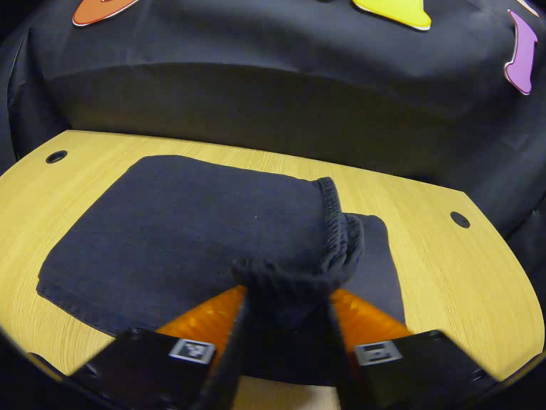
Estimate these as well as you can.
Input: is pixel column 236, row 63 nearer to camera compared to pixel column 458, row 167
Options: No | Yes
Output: Yes
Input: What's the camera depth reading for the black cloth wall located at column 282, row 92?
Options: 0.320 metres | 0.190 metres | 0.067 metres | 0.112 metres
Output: 0.320 metres
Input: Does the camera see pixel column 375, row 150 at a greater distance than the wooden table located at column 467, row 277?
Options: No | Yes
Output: Yes
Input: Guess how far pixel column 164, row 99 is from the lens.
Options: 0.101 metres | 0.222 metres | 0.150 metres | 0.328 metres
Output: 0.328 metres
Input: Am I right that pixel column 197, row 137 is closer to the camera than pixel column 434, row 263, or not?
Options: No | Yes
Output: No
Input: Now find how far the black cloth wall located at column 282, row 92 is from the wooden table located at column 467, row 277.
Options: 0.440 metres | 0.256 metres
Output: 0.440 metres
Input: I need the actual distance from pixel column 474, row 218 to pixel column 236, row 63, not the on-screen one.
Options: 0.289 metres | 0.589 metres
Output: 0.589 metres
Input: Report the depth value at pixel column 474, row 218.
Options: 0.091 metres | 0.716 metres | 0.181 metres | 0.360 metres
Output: 0.360 metres
